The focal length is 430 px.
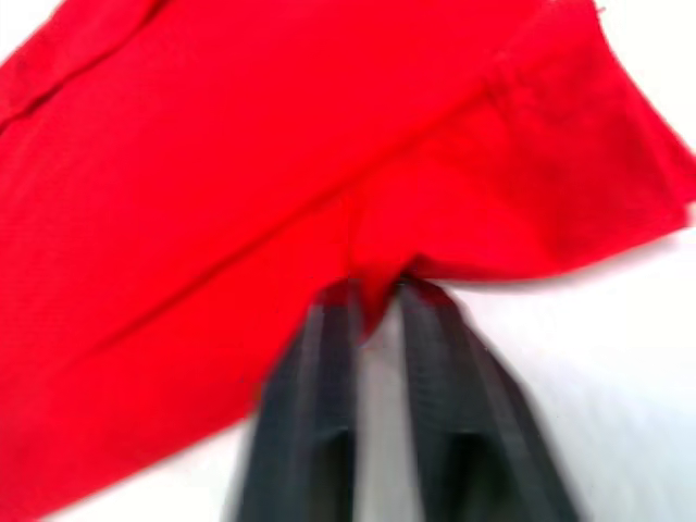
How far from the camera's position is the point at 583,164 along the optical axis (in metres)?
0.09

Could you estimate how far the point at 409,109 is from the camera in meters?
0.11

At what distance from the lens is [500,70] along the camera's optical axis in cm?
9.7

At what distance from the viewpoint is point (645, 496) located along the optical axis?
0.08 meters

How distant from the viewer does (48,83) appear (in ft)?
0.64

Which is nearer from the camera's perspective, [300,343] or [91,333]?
[300,343]

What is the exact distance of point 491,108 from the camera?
0.318 ft

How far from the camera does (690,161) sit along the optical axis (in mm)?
80

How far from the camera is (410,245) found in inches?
3.77

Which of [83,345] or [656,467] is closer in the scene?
[656,467]

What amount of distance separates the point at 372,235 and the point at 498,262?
29 mm

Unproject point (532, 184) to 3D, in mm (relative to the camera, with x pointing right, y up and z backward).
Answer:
(40, 16, -92)

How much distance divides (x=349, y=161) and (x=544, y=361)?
6.6cm

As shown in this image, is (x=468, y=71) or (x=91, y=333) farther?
(x=91, y=333)

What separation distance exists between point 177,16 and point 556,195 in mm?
161

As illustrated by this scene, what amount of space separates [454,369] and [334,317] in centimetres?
2.2

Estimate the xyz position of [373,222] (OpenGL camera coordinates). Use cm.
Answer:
(0.6, 0.8, -10.2)

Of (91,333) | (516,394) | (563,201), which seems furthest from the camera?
(91,333)

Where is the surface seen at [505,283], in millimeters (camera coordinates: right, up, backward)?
(34, -6, -93)

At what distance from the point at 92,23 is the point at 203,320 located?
0.510ft

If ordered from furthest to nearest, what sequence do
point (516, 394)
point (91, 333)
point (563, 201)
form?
point (91, 333), point (563, 201), point (516, 394)

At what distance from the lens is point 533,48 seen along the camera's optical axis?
0.312 feet
